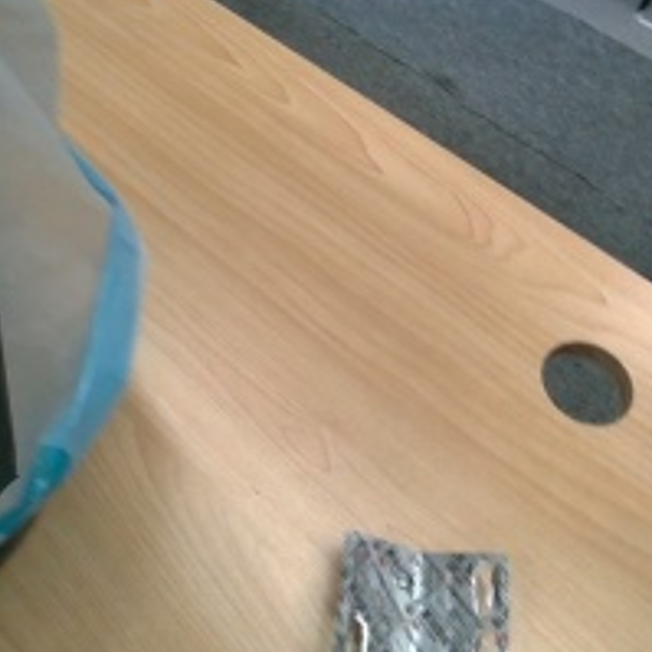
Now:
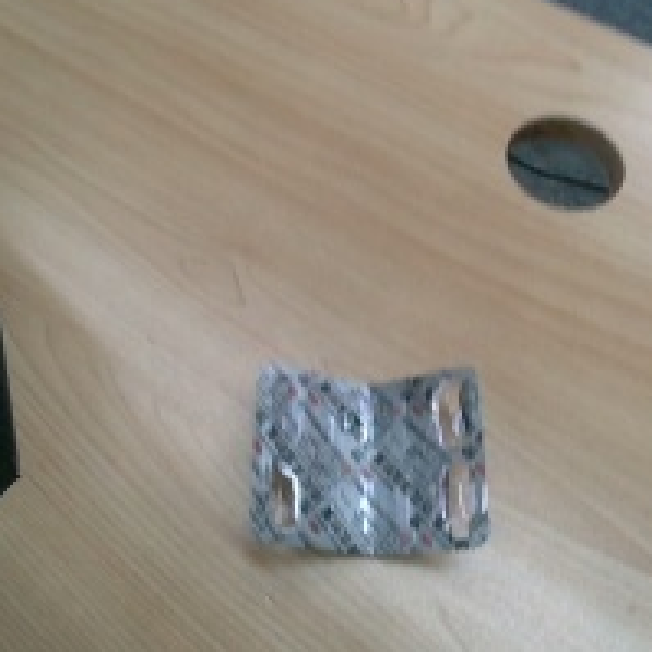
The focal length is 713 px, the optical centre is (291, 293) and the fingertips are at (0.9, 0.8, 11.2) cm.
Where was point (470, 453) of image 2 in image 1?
[497, 624]
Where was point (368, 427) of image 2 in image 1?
[419, 587]
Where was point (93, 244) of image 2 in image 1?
[215, 403]
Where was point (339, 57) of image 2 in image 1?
[417, 268]
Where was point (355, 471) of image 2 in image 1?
[407, 622]
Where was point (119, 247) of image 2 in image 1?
[235, 409]
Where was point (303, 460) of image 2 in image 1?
[371, 610]
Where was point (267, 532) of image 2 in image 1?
out of view
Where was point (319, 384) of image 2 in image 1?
[387, 550]
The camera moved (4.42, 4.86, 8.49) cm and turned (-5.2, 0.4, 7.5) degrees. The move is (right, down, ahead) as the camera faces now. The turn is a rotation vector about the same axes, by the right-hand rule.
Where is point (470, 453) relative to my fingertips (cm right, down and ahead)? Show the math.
In image 1: (497, 624)
Lens distortion: small
Corrected for the turn = (497, 624) rotated by (5.2, -0.4, -7.5) degrees = (520, 520)
Disparity in y = 520 − 453 = 67 px
Pixels from centre = 520 − 293 = 227 px
Depth = (focal length × move down − pixels from centre × move ahead) ÷ disparity = (713 × 4.86 − 227 × 8.49) ÷ 67 = (3465.18 − 1927.23) ÷ 67 = 1537.95 ÷ 67 = 23.0 cm
Right of the camera = (x − centre x) × depth ÷ focal length = (470 − 291) × 23.0 ÷ 713 = 5.8 cm
Down from the camera = (y − centre y) × depth ÷ focal length = (453 − 293) × 23.0 ÷ 713 = 5.2 cm
From the fingertips = (right, down, depth) − fingertips = (5.8, 5.2, 23.0) − (0.9, 0.8, 11.2) = (4.9, 4.4, 11.8) cm
Between the fingers? no
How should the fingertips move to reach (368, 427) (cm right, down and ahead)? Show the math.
In image 1: (419, 587)
Lens distortion: small
Corrected for the turn = (419, 587) rotated by (5.2, -0.4, -7.5) degrees = (442, 496)
Disparity in x = 442 − 368 = 74 px
Pixels from centre = 442 − 291 = 151 px
Depth = (focal length × move right − pixels from centre × move ahead) ÷ disparity = (713 × 4.42 − 151 × 8.49) ÷ 74 = (3151.46 − 1281.99) ÷ 74 = 1869.47 ÷ 74 = 25.3 cm
Right of the camera = (x − centre x) × depth ÷ focal length = (368 − 291) × 25.3 ÷ 713 = 2.7 cm
Down from the camera = (y − centre y) × depth ÷ focal length = (427 − 293) × 25.3 ÷ 713 = 4.8 cm
From the fingertips = (right, down, depth) − fingertips = (2.7, 4.8, 25.3) − (0.9, 0.8, 11.2) = (1.8, 4.0, 14.1) cm
Between the fingers? no
